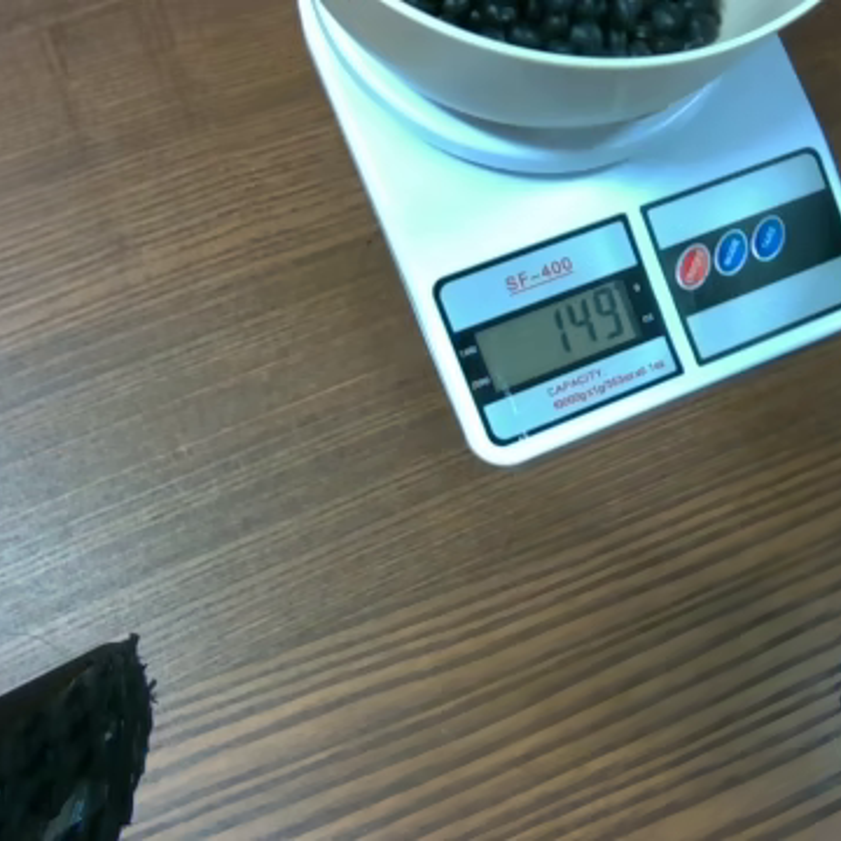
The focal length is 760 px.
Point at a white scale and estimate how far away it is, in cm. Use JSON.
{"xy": [634, 258], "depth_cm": 24.4}
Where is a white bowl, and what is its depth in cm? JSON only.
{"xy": [503, 82], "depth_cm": 17.5}
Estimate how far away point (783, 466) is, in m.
0.266
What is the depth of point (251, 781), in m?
0.231
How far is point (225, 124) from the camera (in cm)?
25.2
